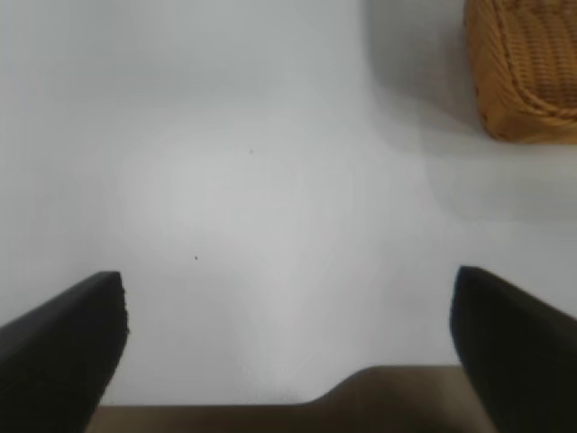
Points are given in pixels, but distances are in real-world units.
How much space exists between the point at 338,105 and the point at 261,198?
106mm

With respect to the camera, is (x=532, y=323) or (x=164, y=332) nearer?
(x=532, y=323)

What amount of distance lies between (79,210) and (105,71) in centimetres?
12.0

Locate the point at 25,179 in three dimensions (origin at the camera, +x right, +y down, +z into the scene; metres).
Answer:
(-0.200, -0.018, 0.350)

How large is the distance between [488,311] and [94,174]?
320 mm

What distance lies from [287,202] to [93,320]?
0.840 ft

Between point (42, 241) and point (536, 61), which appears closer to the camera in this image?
point (42, 241)

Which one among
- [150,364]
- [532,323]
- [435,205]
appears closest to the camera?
[532,323]

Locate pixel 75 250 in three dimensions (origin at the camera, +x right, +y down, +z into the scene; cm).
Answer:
(-15.6, 3.3, 33.5)

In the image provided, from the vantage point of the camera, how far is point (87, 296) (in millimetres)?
103

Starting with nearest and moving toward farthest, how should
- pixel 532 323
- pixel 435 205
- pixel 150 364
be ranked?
pixel 532 323
pixel 150 364
pixel 435 205

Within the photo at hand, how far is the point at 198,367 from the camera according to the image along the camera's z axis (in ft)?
1.027

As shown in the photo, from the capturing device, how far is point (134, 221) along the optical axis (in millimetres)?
345

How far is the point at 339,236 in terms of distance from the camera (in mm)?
349

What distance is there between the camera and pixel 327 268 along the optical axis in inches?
13.39

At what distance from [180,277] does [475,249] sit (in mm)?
219

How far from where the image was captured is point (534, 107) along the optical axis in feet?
0.993

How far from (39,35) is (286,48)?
20.6 cm

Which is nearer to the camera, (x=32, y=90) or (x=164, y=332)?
(x=164, y=332)

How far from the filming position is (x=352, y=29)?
415 millimetres

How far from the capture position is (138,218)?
0.346 m

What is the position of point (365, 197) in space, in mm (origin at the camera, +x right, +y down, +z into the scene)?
(56, -6, 362)

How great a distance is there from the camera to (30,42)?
0.388 m
